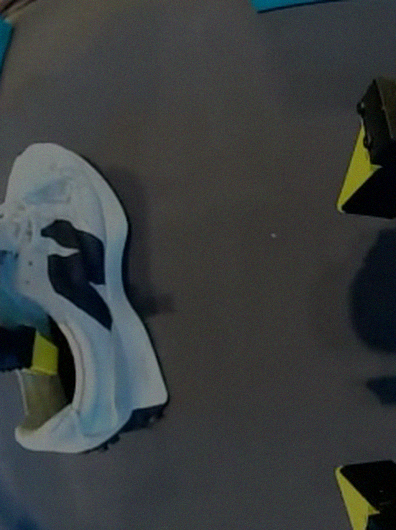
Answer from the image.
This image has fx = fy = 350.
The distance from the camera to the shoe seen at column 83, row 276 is 24.9 cm.
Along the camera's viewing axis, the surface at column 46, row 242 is 24.5 cm out.
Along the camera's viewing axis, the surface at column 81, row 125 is 35.5 cm out.
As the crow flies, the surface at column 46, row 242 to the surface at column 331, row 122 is 23.9 cm.
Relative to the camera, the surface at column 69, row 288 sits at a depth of 23.5 cm.
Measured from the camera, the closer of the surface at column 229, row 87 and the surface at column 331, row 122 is the surface at column 331, row 122.
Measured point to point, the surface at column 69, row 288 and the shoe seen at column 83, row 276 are 1.7 cm apart.
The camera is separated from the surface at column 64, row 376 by 25.4 cm.
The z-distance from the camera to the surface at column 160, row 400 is 27.0 cm.
